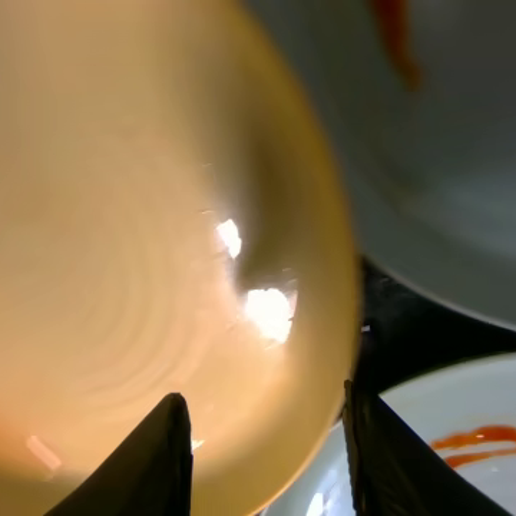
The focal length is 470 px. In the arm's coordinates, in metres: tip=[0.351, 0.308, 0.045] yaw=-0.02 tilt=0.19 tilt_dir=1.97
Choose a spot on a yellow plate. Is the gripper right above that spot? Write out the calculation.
Yellow plate: pixel (79, 257)
Where the gripper would land: (266, 343)
Error right in the image ≈ -0.055 m
Error up in the image ≈ 0.023 m
Image right, in the arm's axes = (cos(yaw), sin(yaw)) = (cos(-0.02), sin(-0.02)) = (1.000, -0.020)
Image up, in the arm's axes = (-sin(yaw), cos(yaw)) = (0.020, 1.000)
Move = error right * image right + error up * image up = -0.055 * (1.000, -0.020) + 0.023 * (0.020, 1.000) = (-0.055, 0.024) m
Target = tip + move = (0.351, 0.308) + (-0.055, 0.024) = (0.296, 0.332) m
Length of the move = sqrt((-0.055)^2 + 0.024^2) = 0.060 m
Lined up (within 0.02 m)? 0.060 >= 0.02, so no
